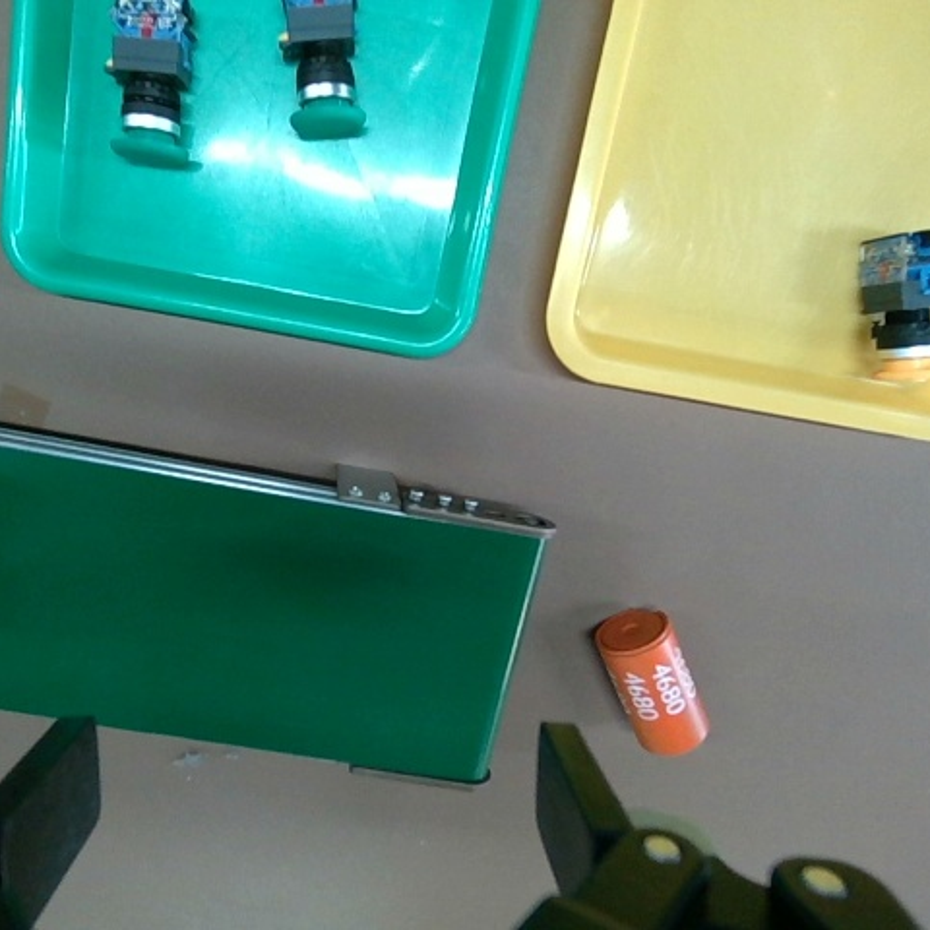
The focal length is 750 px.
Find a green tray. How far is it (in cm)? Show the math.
Pixel: (276, 233)
Edges: (4, 149), (503, 180)
Size in pixels = √((503 − 4)² + (180 − 149)²) = 500 px
Physical size ≈ 25.5 cm
Distance from the camera = focal length × physical size / size in pixels = 750 × 25.5 / 500 = 38.2 cm
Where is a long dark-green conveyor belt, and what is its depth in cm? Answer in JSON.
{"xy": [237, 603], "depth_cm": 39.3}
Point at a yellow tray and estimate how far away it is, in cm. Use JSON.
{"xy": [719, 194], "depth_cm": 40.8}
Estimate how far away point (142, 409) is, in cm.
43.7
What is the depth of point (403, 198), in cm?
40.8
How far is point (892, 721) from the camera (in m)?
0.494
